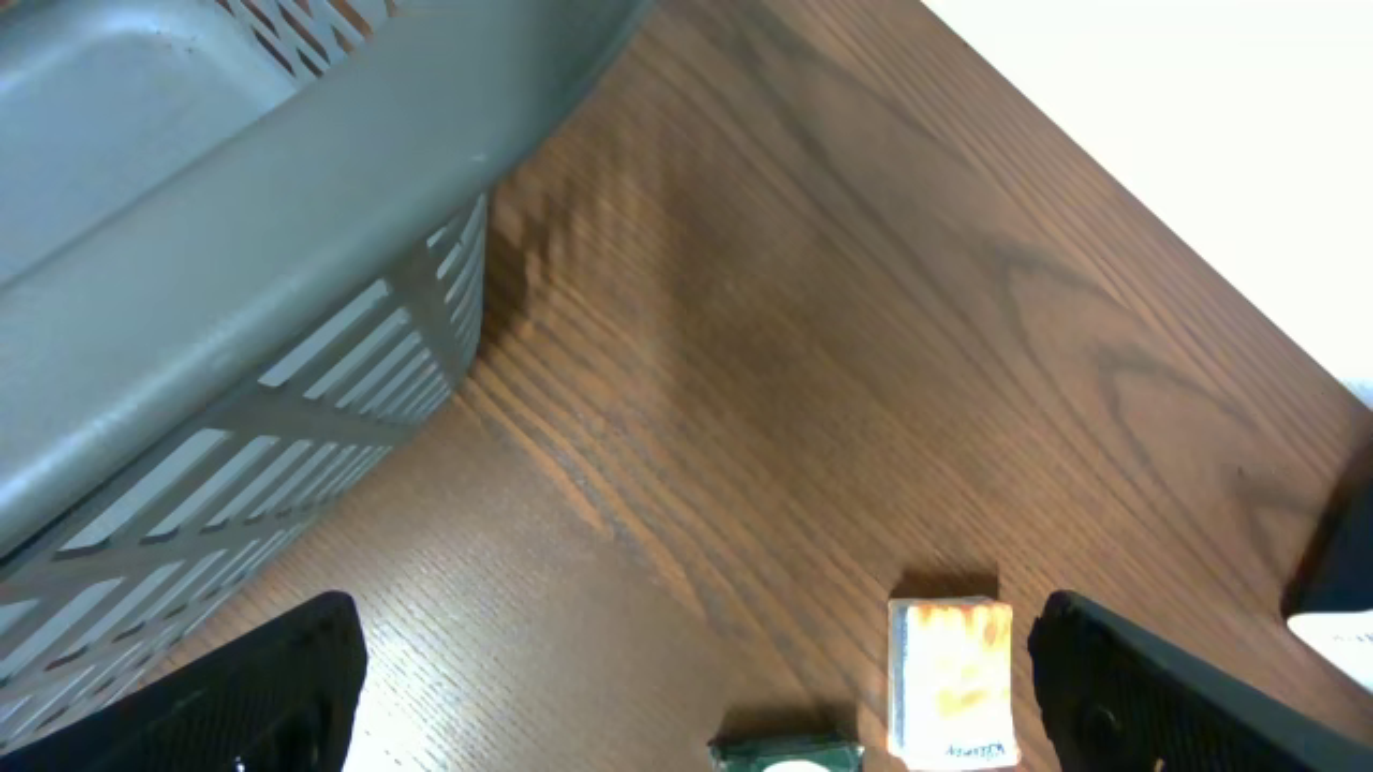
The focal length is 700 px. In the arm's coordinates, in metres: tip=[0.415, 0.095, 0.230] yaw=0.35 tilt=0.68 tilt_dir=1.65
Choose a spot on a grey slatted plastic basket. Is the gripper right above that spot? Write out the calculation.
Grey slatted plastic basket: at (245, 194)
Where the gripper would land: (581, 556)
Gap right in the picture ≈ -0.055 m
Gap up in the picture ≈ 0.052 m
Picture right, in the arm's axes = (cos(yaw), sin(yaw)) = (cos(0.35), sin(0.35)) = (0.939, 0.343)
Picture up, in the arm's axes = (-sin(yaw), cos(yaw)) = (-0.343, 0.939)
Move = gap right * picture right + gap up * picture up = -0.055 * (0.939, 0.343) + 0.052 * (-0.343, 0.939) = (-0.069, 0.030) m
New position = tip + move = (0.415, 0.095) + (-0.069, 0.030) = (0.346, 0.125) m
Length of the move = sqrt((-0.069)^2 + 0.030^2) = 0.075 m
Lined up (within 0.02 m)? 0.075 >= 0.02, so no
